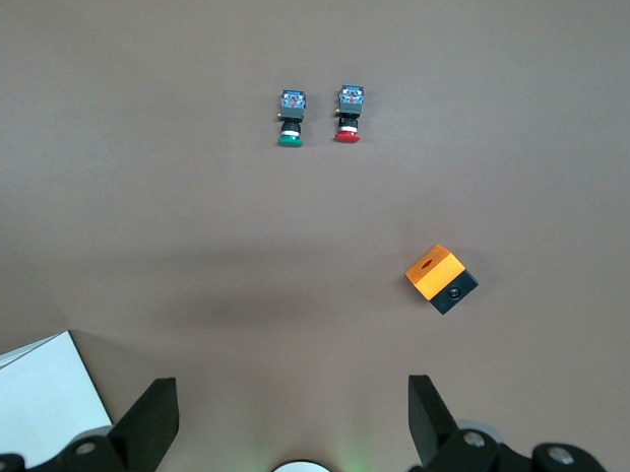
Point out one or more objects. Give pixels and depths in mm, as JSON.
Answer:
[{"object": "orange box", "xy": [438, 276], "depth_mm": 571}]

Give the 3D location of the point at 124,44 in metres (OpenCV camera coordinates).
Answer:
(-0.295, -0.297, 0.609)

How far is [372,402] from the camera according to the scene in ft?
2.255

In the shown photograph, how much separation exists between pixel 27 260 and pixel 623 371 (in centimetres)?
103.7

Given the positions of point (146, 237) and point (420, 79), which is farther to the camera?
point (146, 237)

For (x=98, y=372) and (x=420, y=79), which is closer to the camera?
(x=420, y=79)

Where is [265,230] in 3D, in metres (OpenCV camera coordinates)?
(-0.081, -0.008, 0.646)

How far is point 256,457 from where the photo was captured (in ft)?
2.338

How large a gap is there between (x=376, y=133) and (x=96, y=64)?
451 mm

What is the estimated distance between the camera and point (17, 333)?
0.689 m

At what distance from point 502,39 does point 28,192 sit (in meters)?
0.791

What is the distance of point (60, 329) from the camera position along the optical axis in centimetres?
68.5

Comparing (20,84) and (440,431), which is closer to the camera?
(440,431)

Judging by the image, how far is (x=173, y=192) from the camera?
642 millimetres

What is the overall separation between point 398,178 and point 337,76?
18.3 cm

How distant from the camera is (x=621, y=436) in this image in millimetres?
681

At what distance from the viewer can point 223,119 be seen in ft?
2.038

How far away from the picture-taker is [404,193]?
629 mm
